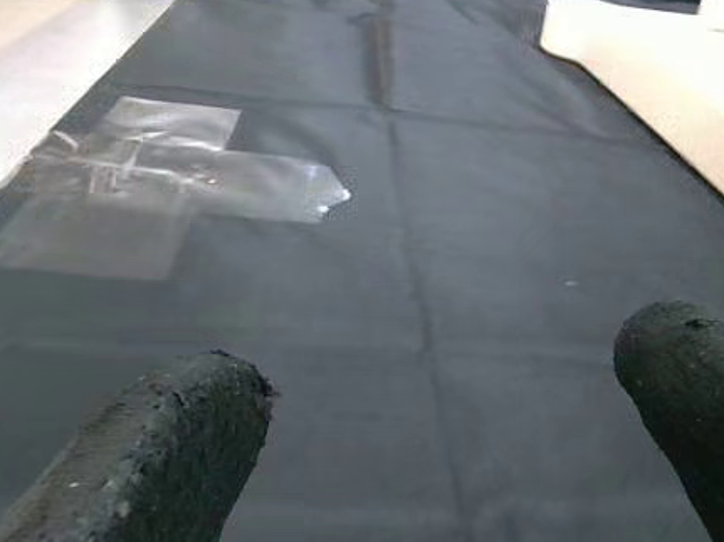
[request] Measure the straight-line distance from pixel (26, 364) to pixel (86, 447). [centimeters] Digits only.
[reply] 13.4
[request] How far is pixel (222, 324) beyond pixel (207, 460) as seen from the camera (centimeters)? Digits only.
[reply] 13.0
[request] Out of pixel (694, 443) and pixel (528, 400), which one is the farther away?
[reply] pixel (528, 400)
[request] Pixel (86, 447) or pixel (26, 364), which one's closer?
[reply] pixel (86, 447)
